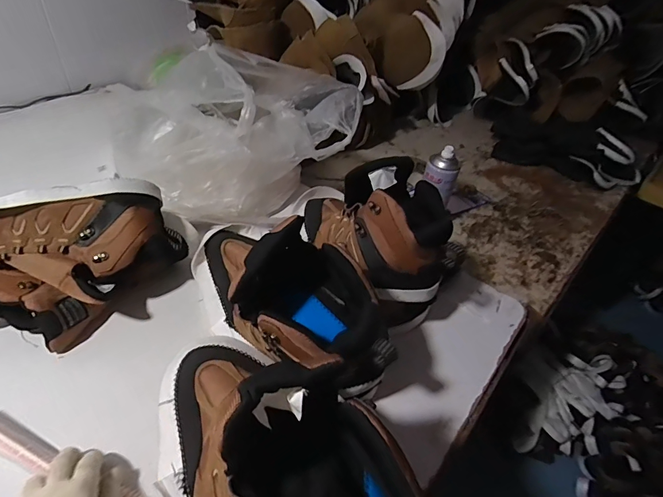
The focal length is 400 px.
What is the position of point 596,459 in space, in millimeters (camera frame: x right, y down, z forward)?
(734, 585, 1128)

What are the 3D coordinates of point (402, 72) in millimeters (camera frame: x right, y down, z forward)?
(187, -472, 1073)

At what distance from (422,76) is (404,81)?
48 mm

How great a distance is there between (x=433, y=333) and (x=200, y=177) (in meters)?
0.463

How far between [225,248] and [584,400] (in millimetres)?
1218

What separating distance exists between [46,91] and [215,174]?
2.257 ft

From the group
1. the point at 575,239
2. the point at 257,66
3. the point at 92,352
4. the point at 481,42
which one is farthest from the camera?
the point at 481,42

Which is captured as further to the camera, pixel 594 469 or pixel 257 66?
pixel 594 469

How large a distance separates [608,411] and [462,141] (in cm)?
95.6

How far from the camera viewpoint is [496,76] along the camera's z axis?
1278mm

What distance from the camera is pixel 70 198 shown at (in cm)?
49.2

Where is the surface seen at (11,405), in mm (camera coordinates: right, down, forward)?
(-376, 184, 456)

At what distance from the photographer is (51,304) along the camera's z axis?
483mm

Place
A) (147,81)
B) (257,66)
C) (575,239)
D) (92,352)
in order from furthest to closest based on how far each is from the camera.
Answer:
1. (147,81)
2. (575,239)
3. (257,66)
4. (92,352)

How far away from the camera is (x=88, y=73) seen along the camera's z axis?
3.487 ft

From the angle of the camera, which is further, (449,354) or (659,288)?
(659,288)

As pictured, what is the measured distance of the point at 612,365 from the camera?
4.254 feet

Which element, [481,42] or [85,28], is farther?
[481,42]

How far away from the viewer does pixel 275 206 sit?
749 mm

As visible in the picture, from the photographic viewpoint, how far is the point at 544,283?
802mm

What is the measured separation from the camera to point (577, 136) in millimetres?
1078

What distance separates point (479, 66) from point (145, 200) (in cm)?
120.7

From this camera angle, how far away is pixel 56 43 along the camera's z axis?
990 mm
